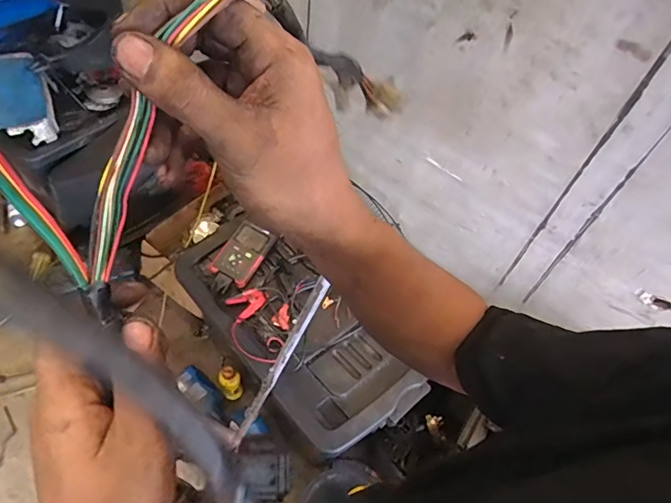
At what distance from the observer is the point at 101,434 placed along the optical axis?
0.664 feet

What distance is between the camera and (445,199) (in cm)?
126.1

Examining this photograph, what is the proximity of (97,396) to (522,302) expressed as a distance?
120.4cm

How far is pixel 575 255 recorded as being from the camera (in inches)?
42.14

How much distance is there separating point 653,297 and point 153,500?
1.084 metres

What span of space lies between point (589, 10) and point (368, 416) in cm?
91.2

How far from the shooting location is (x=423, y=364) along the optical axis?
381mm

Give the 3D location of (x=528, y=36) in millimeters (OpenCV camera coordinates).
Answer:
(356, -398, 876)

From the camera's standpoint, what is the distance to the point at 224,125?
18.6 cm

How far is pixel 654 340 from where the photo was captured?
284 millimetres

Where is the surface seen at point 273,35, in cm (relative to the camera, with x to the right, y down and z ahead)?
(-2.6, -9.1, 19.4)

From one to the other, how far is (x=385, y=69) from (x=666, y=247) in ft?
2.378

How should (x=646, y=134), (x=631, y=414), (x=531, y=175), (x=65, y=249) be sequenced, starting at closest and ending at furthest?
(x=65, y=249)
(x=631, y=414)
(x=646, y=134)
(x=531, y=175)

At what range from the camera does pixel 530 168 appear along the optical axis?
1.027 m

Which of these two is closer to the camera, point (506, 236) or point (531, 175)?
point (531, 175)

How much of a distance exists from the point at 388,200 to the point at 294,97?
1.253 metres

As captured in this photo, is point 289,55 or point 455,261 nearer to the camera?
point 289,55

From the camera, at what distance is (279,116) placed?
0.196 metres

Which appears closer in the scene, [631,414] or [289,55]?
[289,55]

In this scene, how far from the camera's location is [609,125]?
87.0cm

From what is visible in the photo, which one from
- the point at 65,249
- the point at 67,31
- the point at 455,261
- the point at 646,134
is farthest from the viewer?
the point at 67,31

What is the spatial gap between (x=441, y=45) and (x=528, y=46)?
8.15 inches

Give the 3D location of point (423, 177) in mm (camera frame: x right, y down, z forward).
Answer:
(240, -203, 1278)
